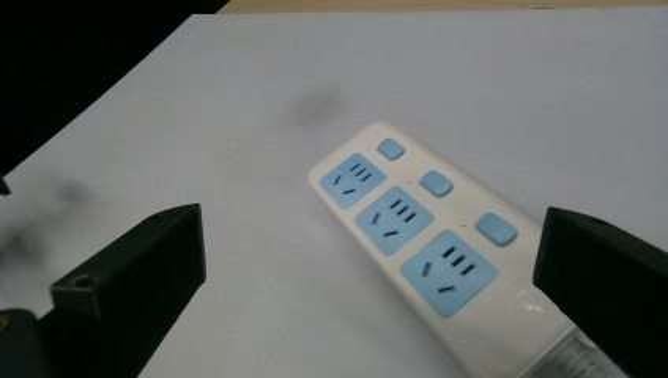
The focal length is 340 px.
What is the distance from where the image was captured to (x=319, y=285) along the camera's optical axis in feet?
0.71

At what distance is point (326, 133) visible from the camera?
29.8cm

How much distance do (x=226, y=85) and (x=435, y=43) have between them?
0.24 m

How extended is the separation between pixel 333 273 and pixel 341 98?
171 mm

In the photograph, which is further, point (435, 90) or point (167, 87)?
point (167, 87)

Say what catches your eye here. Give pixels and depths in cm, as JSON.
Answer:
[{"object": "power strip", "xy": [426, 237], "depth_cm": 18.0}]

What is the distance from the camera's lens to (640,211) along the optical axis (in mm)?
178

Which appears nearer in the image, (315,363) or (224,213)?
(315,363)

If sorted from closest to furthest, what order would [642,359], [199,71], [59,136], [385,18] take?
[642,359] → [385,18] → [199,71] → [59,136]

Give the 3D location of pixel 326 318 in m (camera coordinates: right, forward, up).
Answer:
(-0.004, 0.202, -0.077)

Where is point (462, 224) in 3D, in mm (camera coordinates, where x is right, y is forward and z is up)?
(67, 177, -19)

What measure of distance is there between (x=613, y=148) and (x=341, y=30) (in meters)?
0.29

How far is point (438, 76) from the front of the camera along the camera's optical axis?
29.0 cm

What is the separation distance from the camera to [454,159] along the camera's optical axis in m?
0.24

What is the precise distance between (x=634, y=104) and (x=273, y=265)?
25.5cm

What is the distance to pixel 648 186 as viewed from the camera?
183 millimetres

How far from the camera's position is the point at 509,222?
0.554 feet

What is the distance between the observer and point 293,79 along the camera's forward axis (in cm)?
36.7
